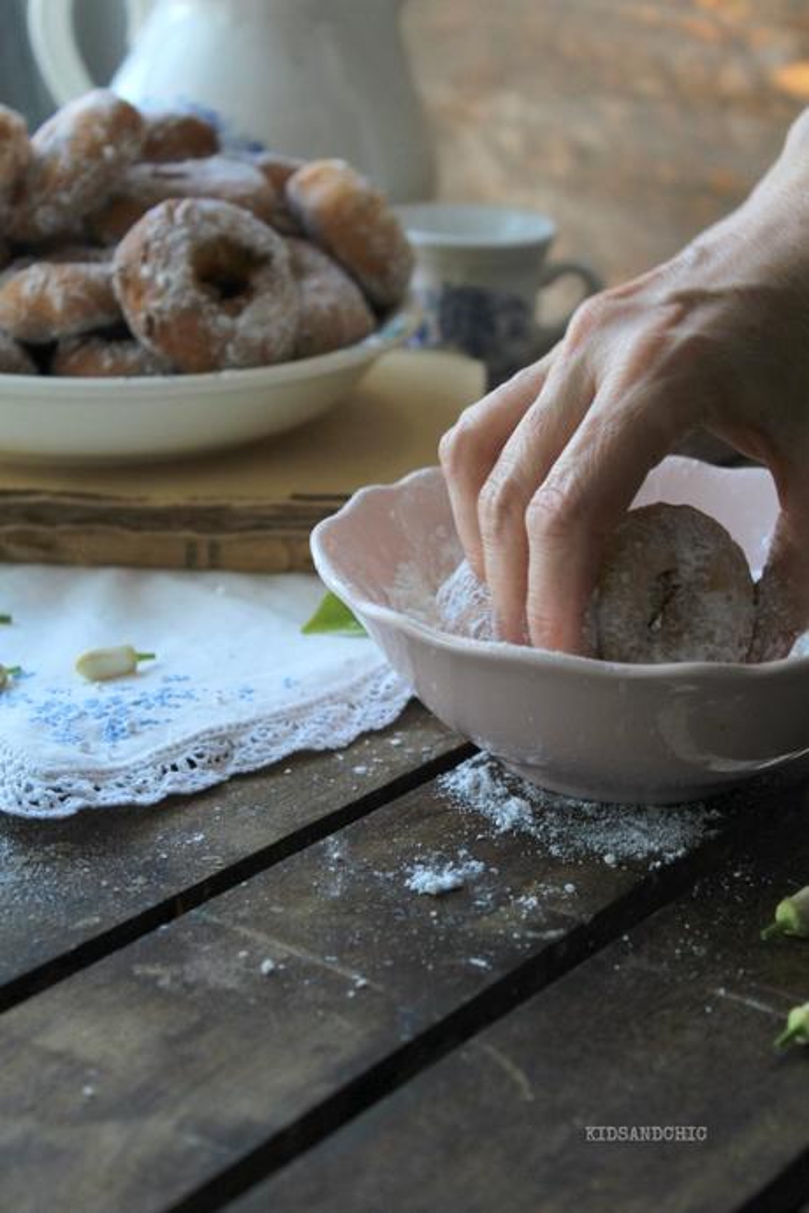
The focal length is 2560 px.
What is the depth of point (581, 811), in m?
0.799
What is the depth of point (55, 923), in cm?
75.1
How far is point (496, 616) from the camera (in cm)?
79.8
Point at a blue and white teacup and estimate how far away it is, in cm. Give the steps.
Position in the image: (486, 282)
Endpoints: (426, 203), (542, 354)
Size in pixels = √((542 − 426)² + (354 − 203)²) = 190 px
True size ≈ 9.2 cm
Distance = focal length × true size ÷ size in pixels = 2560 × 9.2 ÷ 190 = 124.0 cm
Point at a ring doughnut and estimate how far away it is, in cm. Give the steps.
Position in the image: (208, 287)
Endpoints: (129, 234), (294, 343)
Size in pixels = √((294 − 129)² + (343 − 234)²) = 198 px
True size ≈ 7.8 cm
Distance = focal length × true size ÷ size in pixels = 2560 × 7.8 ÷ 198 = 100.8 cm
